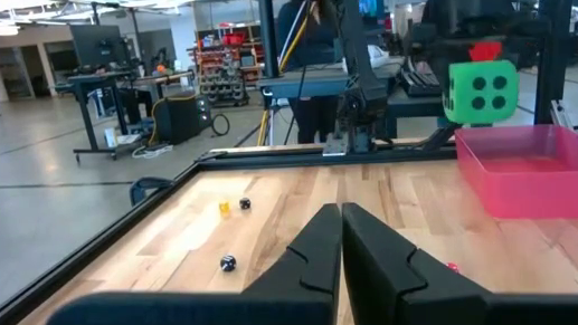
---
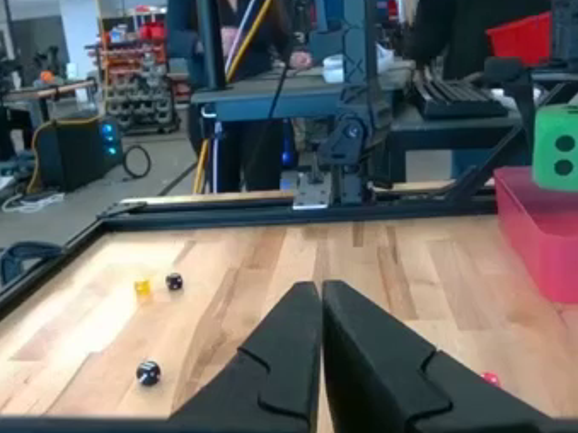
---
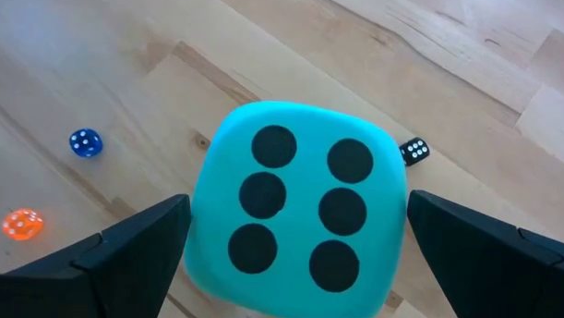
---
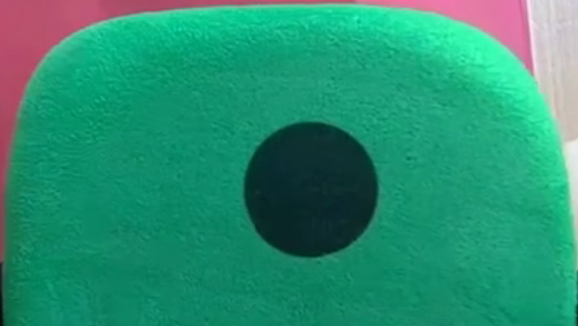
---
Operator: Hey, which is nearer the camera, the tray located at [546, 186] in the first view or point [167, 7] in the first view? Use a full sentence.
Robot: Depth-wise, of the tray located at [546, 186] in the first view and point [167, 7] in the first view, the nearer is the tray located at [546, 186] in the first view.
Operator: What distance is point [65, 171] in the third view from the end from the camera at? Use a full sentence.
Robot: Along the camera's viewing axis, point [65, 171] in the third view from the end is 4.23m out.
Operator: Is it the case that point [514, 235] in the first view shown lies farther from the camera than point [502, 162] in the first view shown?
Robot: No
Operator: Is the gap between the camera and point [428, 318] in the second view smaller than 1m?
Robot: Yes
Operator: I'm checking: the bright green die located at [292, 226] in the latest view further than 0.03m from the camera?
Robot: Yes
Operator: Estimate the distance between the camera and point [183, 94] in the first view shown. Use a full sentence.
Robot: The image puts point [183, 94] in the first view shown at a depth of 4.64m.
